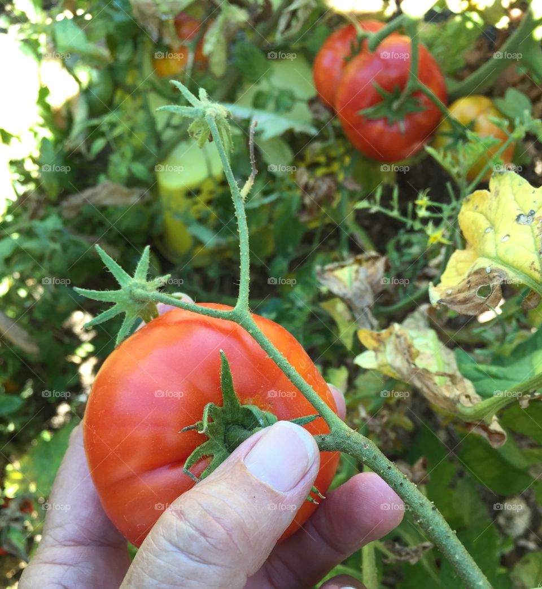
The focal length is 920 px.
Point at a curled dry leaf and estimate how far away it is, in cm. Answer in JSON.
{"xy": [427, 370], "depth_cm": 32.4}
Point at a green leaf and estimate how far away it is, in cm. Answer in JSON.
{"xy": [271, 121], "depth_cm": 47.1}
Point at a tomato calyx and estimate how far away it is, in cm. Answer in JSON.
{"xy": [227, 425], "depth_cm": 27.7}
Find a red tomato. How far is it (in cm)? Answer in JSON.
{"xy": [178, 401], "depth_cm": 27.6}
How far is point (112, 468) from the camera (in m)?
0.277
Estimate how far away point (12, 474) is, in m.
0.446
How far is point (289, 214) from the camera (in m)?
0.468
